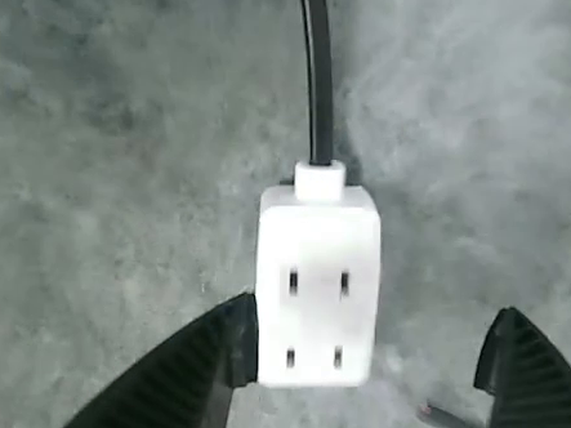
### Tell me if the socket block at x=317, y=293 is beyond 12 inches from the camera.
no

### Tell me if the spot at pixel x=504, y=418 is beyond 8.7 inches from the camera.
no

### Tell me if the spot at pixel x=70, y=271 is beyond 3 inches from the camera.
yes

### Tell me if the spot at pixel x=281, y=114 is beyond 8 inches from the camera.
no

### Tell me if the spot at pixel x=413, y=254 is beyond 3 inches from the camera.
yes

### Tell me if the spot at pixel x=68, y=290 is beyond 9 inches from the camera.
no

